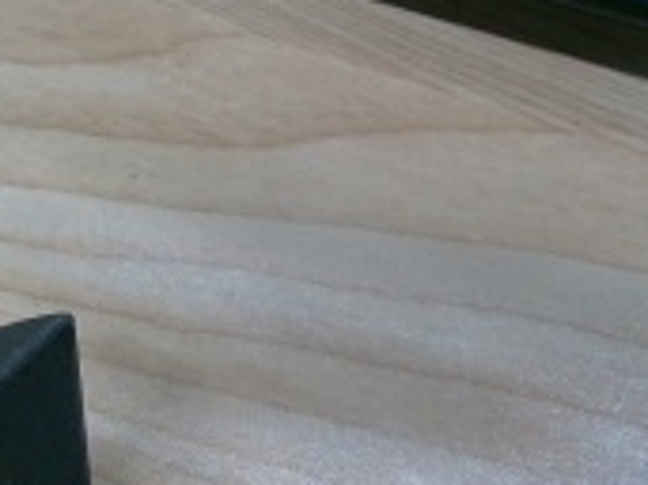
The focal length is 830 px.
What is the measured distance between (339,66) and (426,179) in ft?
0.10

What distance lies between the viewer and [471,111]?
0.525ft

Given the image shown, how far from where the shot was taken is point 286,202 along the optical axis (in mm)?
155

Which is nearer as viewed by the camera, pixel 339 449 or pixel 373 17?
pixel 339 449

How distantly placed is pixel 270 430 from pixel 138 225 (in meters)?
0.05

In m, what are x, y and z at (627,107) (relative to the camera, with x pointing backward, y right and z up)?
(-0.158, 0.058, 0.026)

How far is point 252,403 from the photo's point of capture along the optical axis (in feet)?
0.45

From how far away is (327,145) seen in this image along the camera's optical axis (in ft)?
0.52

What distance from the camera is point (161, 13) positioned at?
0.18m

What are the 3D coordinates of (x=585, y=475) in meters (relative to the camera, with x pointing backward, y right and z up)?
(-0.128, 0.042, -0.037)

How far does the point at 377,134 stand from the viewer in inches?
6.28

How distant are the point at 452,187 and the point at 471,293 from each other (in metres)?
0.02

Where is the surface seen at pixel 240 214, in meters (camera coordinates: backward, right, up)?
(-0.154, -0.015, 0.005)

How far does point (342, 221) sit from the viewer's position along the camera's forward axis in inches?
5.98

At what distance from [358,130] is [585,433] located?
0.07 m

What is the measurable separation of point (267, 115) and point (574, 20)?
0.07 meters

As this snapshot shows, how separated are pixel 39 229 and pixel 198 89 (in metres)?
0.04

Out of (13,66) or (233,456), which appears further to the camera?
(13,66)

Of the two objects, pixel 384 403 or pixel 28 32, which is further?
pixel 28 32

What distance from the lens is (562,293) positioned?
143 mm

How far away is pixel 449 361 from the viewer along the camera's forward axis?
13.9cm
